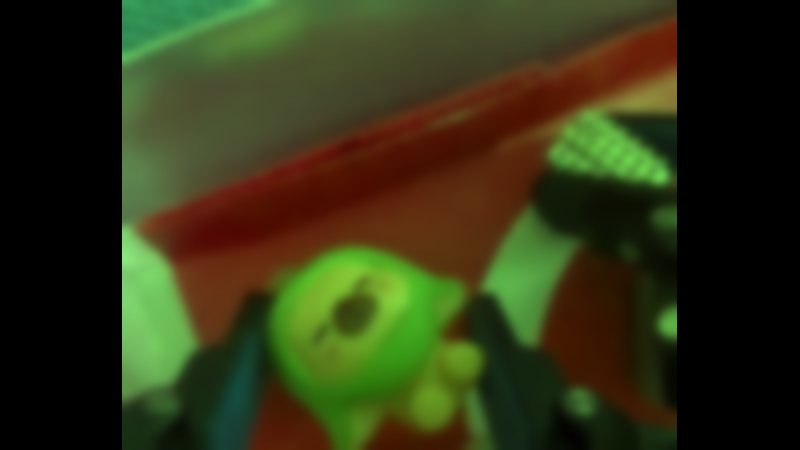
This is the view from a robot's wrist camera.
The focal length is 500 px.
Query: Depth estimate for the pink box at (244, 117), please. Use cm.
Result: 10.4
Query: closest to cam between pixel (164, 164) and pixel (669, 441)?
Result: pixel (669, 441)
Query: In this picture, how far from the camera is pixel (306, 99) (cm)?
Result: 10.7
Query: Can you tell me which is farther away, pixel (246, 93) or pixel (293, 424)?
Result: pixel (293, 424)
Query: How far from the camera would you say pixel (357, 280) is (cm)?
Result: 10.3
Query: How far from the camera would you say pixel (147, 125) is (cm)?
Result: 9.3
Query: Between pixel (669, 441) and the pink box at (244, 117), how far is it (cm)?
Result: 10.5
